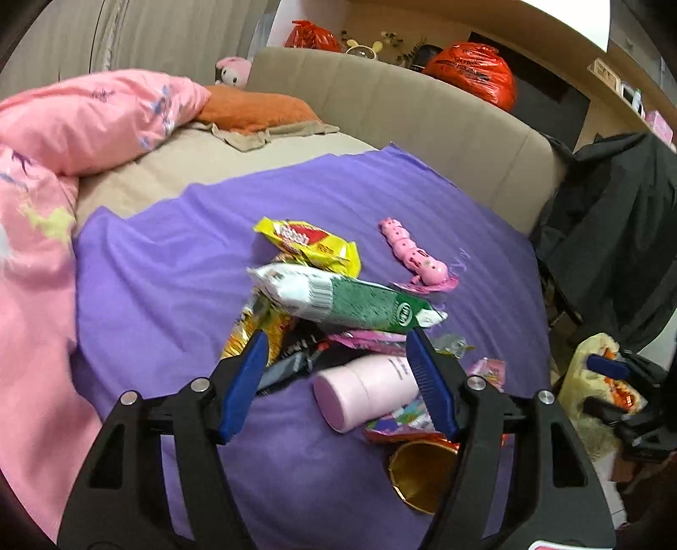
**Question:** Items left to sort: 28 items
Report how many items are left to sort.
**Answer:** 28 items

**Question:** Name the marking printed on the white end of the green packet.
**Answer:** A barcode

**Question:** What's the depth to the spot at <195, 197>? Roughly is fine.
**Answer:** 33 cm

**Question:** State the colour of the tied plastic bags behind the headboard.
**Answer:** The tied plastic bags are red.

**Question:** what is distance of the purple sheet at <169, 275> to the camera
Roughly is fine.
**Answer:** 22 cm

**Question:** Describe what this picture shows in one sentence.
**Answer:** A gripper with blue-tipped fingers is held over a bed where wrappers, a pink cylindrical container and other small items lie in a pile on a cloth.

